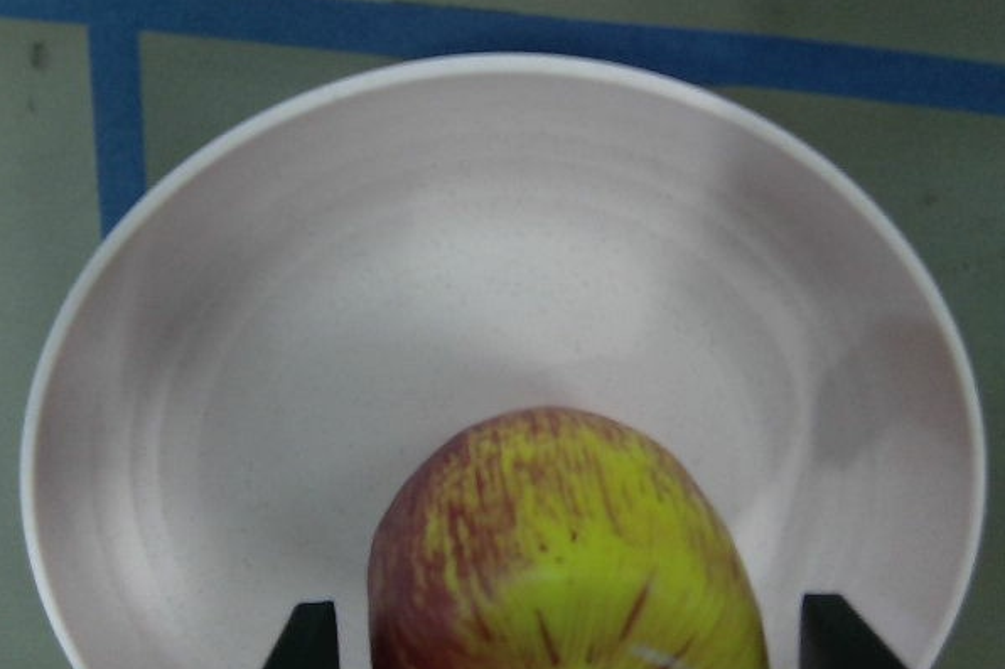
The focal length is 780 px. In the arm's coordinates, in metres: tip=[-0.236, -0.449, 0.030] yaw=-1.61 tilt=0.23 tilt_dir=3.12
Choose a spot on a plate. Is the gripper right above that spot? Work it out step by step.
Plate: pixel (432, 245)
Where the gripper would land: (553, 541)
Offset right in the picture ≈ -0.026 m
Offset up in the picture ≈ 0.073 m
Picture right, in the arm's axes = (cos(yaw), sin(yaw)) = (cos(-1.61), sin(-1.61)) = (-0.039, -0.999)
Picture up, in the arm's axes = (-sin(yaw), cos(yaw)) = (0.999, -0.039)
Move = offset right × picture right + offset up × picture up = -0.026 × (-0.039, -0.999) + 0.073 × (0.999, -0.039) = (0.074, 0.023) m
New position = tip + move = (-0.236, -0.449) + (0.074, 0.023) = (-0.162, -0.426) m
Length of the move = √(0.074² + 0.023²) = 0.077 m
Lined up (within 0.02 m)? 0.077 ≥ 0.02, so no
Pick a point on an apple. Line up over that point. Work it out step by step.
Apple: pixel (558, 590)
Where the gripper would land: (553, 541)
Offset right in the picture ≈ -0.003 m
Offset up in the picture ≈ 0.034 m (as if seen from straight overhead; perspective puts the point's pixel below the landing spot)
Picture right, in the arm's axes = (cos(yaw), sin(yaw)) = (cos(-1.61), sin(-1.61)) = (-0.039, -0.999)
Picture up, in the arm's axes = (-sin(yaw), cos(yaw)) = (0.999, -0.039)
Move = offset right × picture right + offset up × picture up = -0.003 × (-0.039, -0.999) + 0.034 × (0.999, -0.039) = (0.034, 0.002) m
New position = tip + move = (-0.236, -0.449) + (0.034, 0.002) = (-0.202, -0.447) m
Length of the move = √(0.034² + 0.002²) = 0.034 m
Already lined up (within 0.02 m)? 0.034 ≥ 0.02, so no
